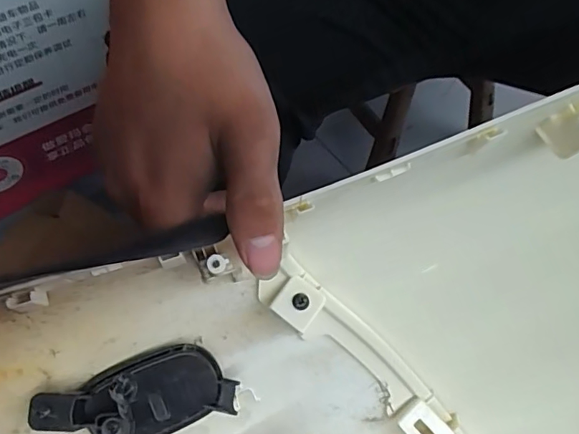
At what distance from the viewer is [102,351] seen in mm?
255

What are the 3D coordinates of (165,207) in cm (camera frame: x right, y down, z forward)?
(-5.6, -0.4, 22.4)

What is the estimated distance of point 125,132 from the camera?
9.28 inches

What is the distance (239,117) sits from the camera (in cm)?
21.4

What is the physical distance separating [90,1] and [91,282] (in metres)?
0.461

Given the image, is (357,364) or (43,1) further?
(43,1)

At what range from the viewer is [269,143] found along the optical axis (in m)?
0.219

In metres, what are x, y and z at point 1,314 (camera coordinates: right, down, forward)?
(-0.130, 0.044, 0.216)

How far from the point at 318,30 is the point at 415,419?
0.259m

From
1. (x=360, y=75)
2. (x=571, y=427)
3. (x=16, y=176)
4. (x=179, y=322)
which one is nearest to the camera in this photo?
(x=179, y=322)

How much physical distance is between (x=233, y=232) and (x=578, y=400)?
10.62 inches

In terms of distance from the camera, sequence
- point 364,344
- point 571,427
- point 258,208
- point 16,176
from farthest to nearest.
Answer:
point 16,176, point 571,427, point 364,344, point 258,208

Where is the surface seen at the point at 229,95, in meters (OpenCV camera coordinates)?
(-0.026, -0.052, 0.217)

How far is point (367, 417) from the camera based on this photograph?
1.081 ft

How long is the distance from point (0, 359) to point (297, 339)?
0.160m

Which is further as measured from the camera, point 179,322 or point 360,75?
point 360,75

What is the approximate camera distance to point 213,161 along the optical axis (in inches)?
8.60

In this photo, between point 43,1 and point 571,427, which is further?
point 43,1

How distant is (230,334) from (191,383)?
0.035 metres

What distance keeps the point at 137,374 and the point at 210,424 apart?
63mm

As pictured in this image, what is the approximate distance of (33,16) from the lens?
0.519 meters

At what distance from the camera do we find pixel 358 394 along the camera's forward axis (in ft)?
1.063

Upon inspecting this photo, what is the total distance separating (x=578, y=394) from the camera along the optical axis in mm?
352
